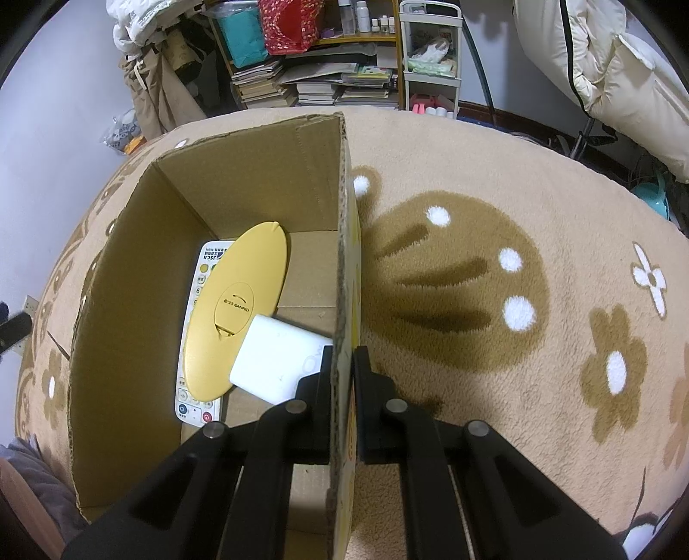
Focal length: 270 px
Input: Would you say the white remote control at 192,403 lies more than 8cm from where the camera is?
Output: yes
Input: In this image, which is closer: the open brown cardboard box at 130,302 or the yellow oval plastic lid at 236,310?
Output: the open brown cardboard box
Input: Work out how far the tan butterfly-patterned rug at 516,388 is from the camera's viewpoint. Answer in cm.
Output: roughly 14.6cm
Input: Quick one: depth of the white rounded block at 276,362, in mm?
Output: roughly 153mm
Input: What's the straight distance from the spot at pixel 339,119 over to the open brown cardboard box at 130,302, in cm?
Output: roughly 17.0cm
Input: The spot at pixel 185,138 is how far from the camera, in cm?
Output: roughly 37.7cm
